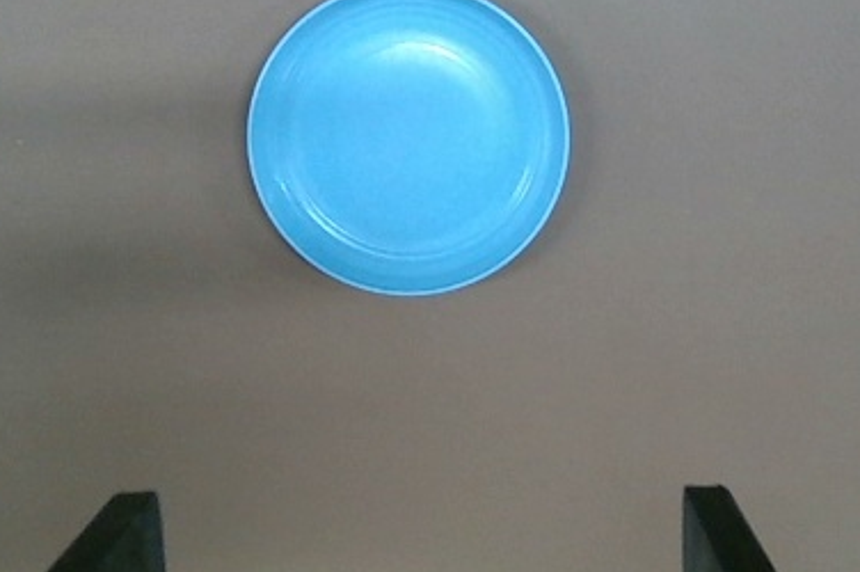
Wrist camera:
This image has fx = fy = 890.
Relative to the jaws and in their own frame, the blue plate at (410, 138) is 3 centimeters left, 4 centimeters up and 41 centimeters forward.
